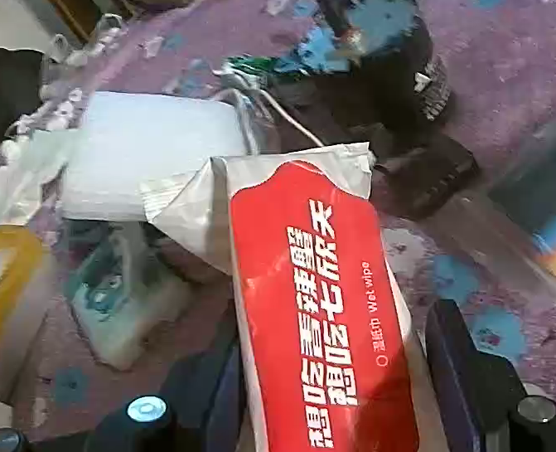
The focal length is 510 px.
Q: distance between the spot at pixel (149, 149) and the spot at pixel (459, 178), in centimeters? It's about 11.4 cm.
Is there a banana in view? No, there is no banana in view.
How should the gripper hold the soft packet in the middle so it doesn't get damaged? Grip its sides gently, without squeezing hard
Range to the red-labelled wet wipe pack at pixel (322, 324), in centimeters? Roughly 10.9 cm.
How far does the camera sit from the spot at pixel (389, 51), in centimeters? The depth is 18.6 cm.
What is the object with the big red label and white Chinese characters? A wet wipe packet
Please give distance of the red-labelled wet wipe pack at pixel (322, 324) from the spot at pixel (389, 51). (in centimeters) Looks like 12.3 cm.
